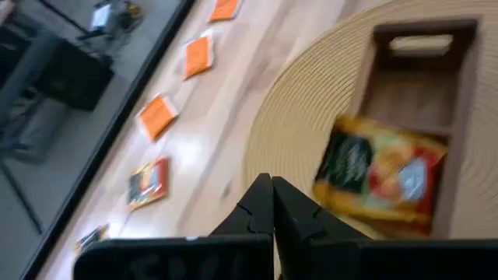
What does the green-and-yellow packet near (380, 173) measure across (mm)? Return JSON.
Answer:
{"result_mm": 77}
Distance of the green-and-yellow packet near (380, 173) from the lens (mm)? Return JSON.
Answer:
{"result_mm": 176}
